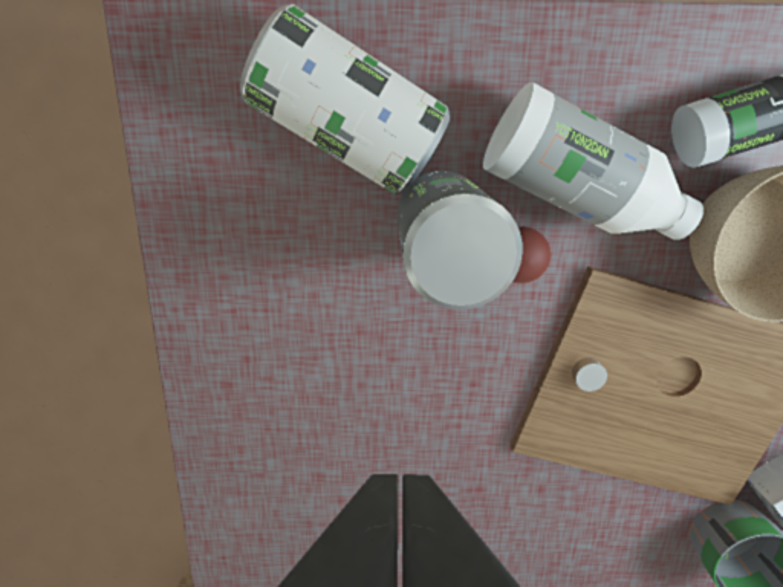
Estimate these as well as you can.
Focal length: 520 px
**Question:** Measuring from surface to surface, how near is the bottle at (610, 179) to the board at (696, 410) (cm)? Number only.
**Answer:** 3.7

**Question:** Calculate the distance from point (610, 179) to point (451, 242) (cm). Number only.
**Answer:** 12.6

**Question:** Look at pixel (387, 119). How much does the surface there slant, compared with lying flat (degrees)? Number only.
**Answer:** 11

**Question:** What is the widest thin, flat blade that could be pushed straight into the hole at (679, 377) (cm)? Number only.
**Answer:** 3.8

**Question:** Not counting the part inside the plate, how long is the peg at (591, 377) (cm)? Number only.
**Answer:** 1.1

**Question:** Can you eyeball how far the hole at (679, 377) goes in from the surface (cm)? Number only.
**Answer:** 0.7

